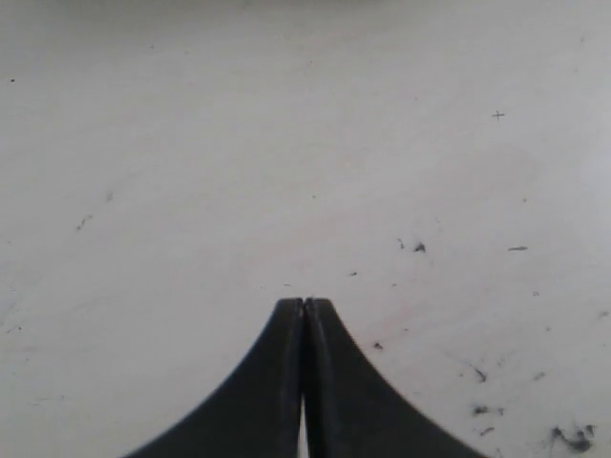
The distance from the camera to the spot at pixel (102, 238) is 33.3 centimetres.
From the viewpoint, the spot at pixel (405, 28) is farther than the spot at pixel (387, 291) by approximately 7.2 centimetres.
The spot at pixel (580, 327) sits 32.3 centimetres from the camera.
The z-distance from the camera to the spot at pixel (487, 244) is 34.0 centimetres.
